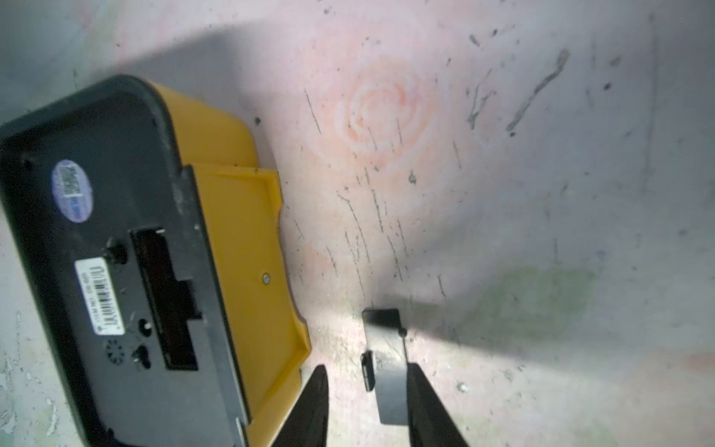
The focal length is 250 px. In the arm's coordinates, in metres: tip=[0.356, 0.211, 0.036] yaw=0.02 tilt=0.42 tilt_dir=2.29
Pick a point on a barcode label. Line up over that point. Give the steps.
Barcode label: pixel (93, 272)
Spot straight below the gripper: (375, 340)
Error right in the picture ≈ -0.113 m
Error up in the picture ≈ 0.032 m
Picture right, in the arm's axes = (cos(yaw), sin(yaw)) = (cos(0.02), sin(0.02)) = (1.000, 0.020)
Picture up, in the arm's axes = (-sin(yaw), cos(yaw)) = (-0.020, 1.000)
Move = error right × picture right + error up × picture up = -0.113 × (1.000, 0.020) + 0.032 × (-0.020, 1.000) = (-0.114, 0.030) m
Goal = tip + move = (0.356, 0.211) + (-0.114, 0.030) = (0.242, 0.241) m
Distance to move = √((-0.114)² + 0.030²) = 0.118 m
Lined up before moving (within 0.02 m)? 0.118 ≥ 0.02, so no
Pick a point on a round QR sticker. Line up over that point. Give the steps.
Round QR sticker: pixel (73, 197)
Spot straight below the gripper: (375, 340)
Error right in the picture ≈ -0.118 m
Error up in the picture ≈ 0.061 m
Picture right, in the arm's axes = (cos(yaw), sin(yaw)) = (cos(0.02), sin(0.02)) = (1.000, 0.020)
Picture up, in the arm's axes = (-sin(yaw), cos(yaw)) = (-0.020, 1.000)
Move = error right × picture right + error up × picture up = -0.118 × (1.000, 0.020) + 0.061 × (-0.020, 1.000) = (-0.119, 0.059) m
Goal = tip + move = (0.356, 0.211) + (-0.119, 0.059) = (0.237, 0.270) m
Distance to move = √((-0.119)² + 0.059²) = 0.133 m
Lined up before moving (within 0.02 m)? 0.133 ≥ 0.02, so no
